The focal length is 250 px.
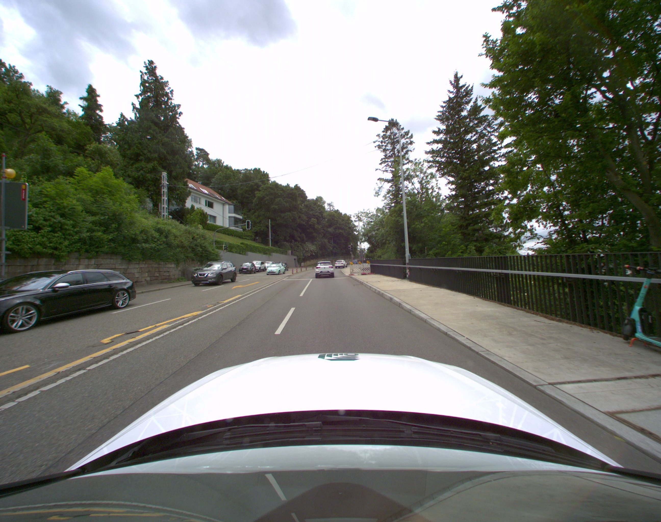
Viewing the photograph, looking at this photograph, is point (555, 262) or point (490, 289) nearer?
point (555, 262)

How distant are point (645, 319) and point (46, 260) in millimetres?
18033

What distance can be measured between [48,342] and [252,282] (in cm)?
1520

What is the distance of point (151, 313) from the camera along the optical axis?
26.1 ft

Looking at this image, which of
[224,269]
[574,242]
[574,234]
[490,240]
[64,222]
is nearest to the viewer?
[574,234]

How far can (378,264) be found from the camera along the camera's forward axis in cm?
2255

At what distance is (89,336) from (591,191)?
1158 cm

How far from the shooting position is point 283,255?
56896 mm

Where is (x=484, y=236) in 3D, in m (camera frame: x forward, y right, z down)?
(23.42, 14.12, -2.18)

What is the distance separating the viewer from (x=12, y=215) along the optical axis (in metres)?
8.70

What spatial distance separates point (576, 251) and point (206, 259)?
2589cm

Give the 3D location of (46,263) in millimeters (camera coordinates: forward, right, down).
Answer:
(10418, -12144, 149)

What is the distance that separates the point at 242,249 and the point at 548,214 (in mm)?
39410

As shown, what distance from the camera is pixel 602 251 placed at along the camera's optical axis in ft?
15.7

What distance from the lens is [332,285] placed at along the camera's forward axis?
15659mm

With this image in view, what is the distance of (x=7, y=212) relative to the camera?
868 cm

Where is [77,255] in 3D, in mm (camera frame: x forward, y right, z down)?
(11609, -12076, -202)

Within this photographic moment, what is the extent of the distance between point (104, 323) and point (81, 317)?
171 centimetres

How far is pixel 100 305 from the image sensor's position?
8.25 meters

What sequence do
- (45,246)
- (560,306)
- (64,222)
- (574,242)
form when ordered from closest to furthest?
1. (560,306)
2. (574,242)
3. (45,246)
4. (64,222)

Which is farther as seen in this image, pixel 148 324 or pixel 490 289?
pixel 490 289

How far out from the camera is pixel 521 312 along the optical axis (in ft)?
19.9

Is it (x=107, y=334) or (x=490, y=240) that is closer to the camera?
(x=107, y=334)
